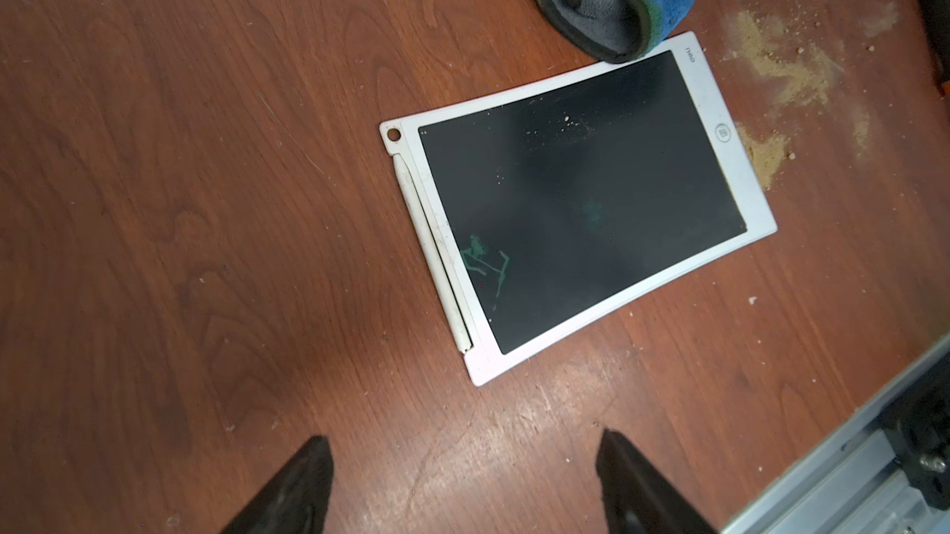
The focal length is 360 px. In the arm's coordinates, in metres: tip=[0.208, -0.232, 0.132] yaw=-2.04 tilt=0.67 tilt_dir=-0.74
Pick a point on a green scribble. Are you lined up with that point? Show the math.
Green scribble: at (485, 261)
Spot straight below the gripper: (424, 372)
Offset right in the image ≈ 0.036 m
Offset up in the image ≈ 0.060 m
Image right, in the arm's axes = (cos(yaw), sin(yaw)) = (cos(-2.04), sin(-2.04)) = (-0.452, -0.892)
Image up, in the arm's axes = (-sin(yaw), cos(yaw)) = (0.892, -0.452)
Move = offset right × image right + offset up × image up = 0.036 × (-0.452, -0.892) + 0.060 × (0.892, -0.452) = (0.037, -0.059) m
Goal = tip + move = (0.208, -0.232) + (0.037, -0.059) = (0.245, -0.291) m
Length of the move = √(0.037² + (-0.059)²) = 0.070 m
Lined up (within 0.02 m)? 0.070 ≥ 0.02, so no
